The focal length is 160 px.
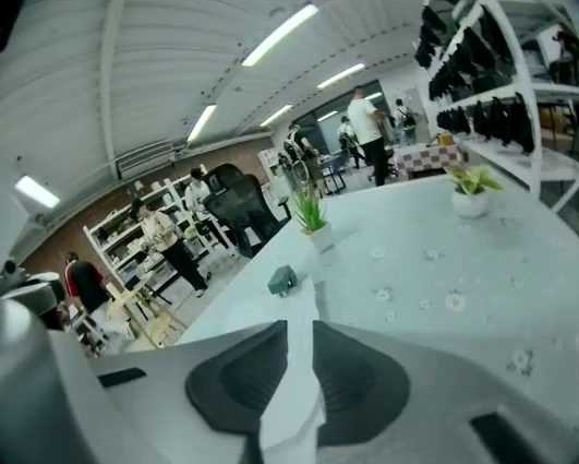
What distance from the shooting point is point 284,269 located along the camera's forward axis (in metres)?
0.26

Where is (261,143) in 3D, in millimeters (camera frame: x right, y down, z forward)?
(-1029, -3155, 5464)

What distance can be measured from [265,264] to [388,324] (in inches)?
11.10

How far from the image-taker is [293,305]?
22.2 centimetres

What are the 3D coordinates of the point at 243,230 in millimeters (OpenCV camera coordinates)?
(-387, -11, 1360)

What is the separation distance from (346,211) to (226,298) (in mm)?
365

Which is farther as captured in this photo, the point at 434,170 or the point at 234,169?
the point at 434,170

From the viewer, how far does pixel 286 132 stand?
546.2 cm

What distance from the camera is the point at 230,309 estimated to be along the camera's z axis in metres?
0.28

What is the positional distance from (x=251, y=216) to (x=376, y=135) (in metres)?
2.12

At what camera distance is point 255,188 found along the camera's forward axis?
118.0cm

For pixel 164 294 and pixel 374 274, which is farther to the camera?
pixel 164 294

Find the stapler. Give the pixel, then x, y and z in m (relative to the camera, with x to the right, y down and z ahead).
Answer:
(282,282), at (-0.009, 0.069, 0.220)

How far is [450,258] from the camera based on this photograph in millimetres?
155

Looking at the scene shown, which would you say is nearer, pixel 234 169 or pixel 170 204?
pixel 234 169

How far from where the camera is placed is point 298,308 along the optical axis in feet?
0.70

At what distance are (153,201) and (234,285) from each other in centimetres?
434.5

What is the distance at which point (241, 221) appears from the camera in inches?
53.21
